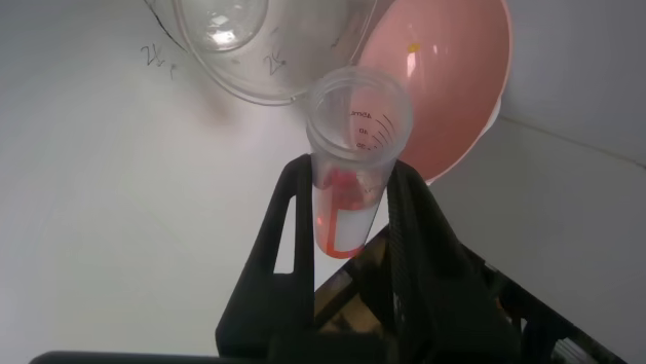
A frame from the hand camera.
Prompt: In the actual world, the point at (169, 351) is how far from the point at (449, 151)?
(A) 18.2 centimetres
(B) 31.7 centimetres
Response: (B) 31.7 centimetres

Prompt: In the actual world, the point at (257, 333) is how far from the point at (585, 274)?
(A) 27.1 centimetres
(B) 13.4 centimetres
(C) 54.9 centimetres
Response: (C) 54.9 centimetres

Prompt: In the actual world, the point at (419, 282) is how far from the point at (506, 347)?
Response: 2.0 centimetres

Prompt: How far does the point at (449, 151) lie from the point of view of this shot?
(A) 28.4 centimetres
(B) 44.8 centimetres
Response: (A) 28.4 centimetres

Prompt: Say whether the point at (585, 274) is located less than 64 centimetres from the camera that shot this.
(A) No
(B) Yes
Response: (B) Yes

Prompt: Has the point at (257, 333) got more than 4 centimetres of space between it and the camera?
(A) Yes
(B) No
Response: (A) Yes

